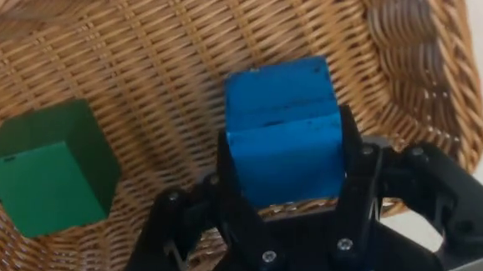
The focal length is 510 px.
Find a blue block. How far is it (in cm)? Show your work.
Position in the image: (272, 129)
Edge pixels: (229, 144), (340, 123)
Size in pixels = sqrt((340 - 229)^2 + (144 - 123)^2) = 113 px
True size ≈ 4.3 cm
Depth = focal length * true size / size in pixels = 510 * 4.3 / 113 = 19.4 cm
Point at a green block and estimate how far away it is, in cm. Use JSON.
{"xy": [49, 165], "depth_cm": 25.2}
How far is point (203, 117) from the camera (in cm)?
29.7
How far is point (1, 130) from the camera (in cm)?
28.0
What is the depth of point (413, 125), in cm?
28.2
